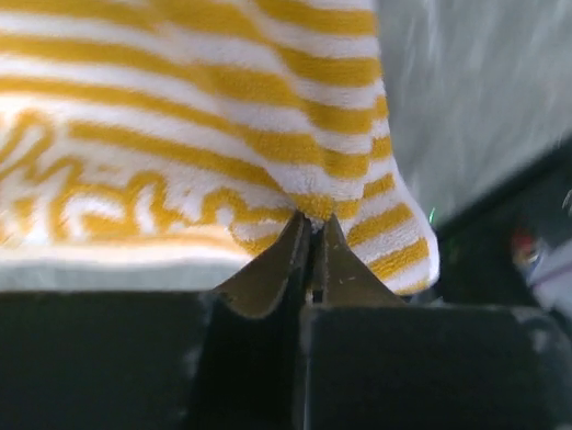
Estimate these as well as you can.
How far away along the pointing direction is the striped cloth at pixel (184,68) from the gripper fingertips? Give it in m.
approx. 0.048 metres

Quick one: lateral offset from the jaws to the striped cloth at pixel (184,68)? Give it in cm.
left: 5.1 centimetres

